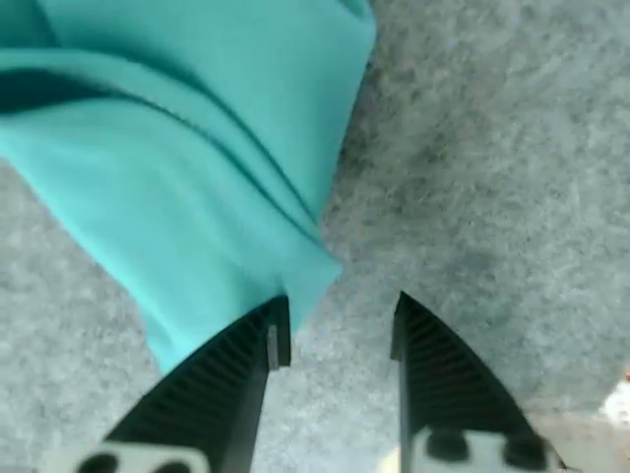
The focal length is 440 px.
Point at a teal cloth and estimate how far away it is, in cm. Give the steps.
Position in the image: (188, 168)
Endpoints: (30, 186), (329, 186)
Apparent size = 329 - 30 = 299 px
Actual size ≈ 9.2 cm
Distance from the camera = focal length · actual size / apparent size = 440 · 9.2 / 299 = 13.5 cm
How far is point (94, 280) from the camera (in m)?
0.159
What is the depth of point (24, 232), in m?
0.147
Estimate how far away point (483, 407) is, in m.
0.085
